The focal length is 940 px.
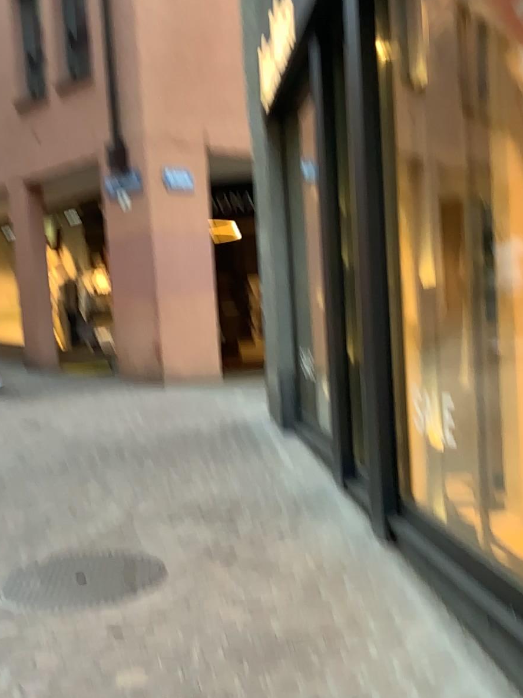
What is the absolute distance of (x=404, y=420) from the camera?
13.4 feet

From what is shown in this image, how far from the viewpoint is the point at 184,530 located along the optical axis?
4.45 meters

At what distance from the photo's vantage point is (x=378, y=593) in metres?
3.44

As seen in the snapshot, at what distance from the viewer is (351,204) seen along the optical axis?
4.10 meters

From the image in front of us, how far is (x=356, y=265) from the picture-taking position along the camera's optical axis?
410 cm

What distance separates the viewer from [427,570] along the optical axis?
3466 mm

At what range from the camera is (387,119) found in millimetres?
4064

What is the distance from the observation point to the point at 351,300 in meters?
4.13

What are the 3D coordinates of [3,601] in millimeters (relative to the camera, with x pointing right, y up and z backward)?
(-1024, -999, -3650)

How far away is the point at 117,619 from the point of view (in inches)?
133

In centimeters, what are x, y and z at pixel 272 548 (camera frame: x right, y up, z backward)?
(5, -87, -406)

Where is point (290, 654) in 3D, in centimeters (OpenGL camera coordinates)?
(9, -97, -296)
